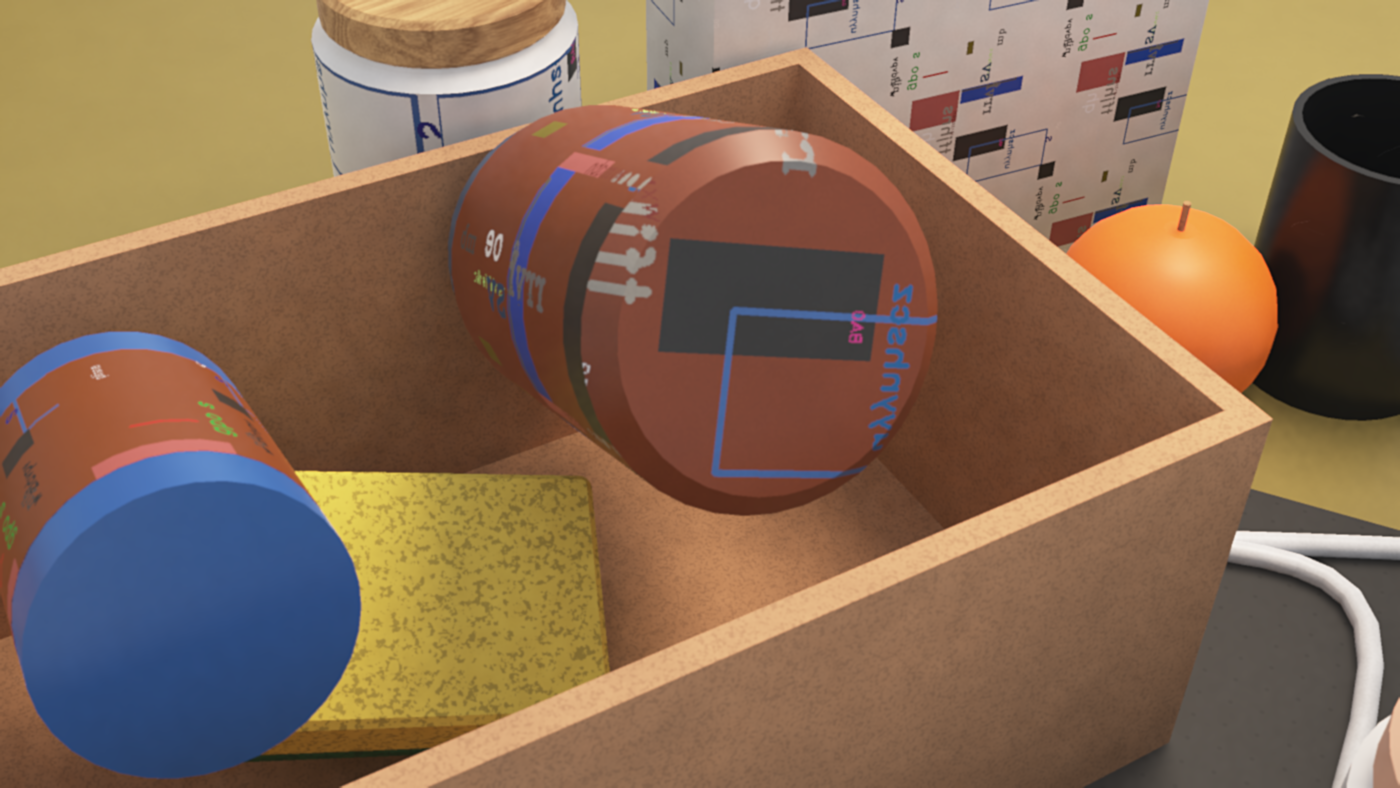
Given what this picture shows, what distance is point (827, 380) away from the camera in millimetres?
352

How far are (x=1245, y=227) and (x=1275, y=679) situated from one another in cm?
23.5

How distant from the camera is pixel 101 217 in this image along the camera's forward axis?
2.089 ft

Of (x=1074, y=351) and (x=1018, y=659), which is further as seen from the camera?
(x=1074, y=351)

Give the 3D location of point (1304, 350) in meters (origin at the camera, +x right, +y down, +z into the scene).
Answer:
(0.204, -0.015, 0.540)

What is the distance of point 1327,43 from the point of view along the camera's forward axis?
2.474ft

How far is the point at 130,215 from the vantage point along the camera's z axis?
63.8 cm

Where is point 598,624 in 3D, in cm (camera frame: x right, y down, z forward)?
(-2.7, 6.0, 41.9)

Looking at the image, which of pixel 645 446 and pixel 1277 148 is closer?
pixel 645 446

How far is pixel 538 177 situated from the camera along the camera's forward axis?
390 millimetres

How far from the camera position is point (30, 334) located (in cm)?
41.4

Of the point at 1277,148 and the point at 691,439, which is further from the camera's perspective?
the point at 1277,148

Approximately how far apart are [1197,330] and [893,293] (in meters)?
0.187

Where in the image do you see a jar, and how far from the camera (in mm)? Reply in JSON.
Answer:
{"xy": [700, 298], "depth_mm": 336}

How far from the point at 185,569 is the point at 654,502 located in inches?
8.93

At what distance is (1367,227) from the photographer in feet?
1.650

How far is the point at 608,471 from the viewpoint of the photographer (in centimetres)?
52.3

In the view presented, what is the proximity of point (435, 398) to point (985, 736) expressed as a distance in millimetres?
203
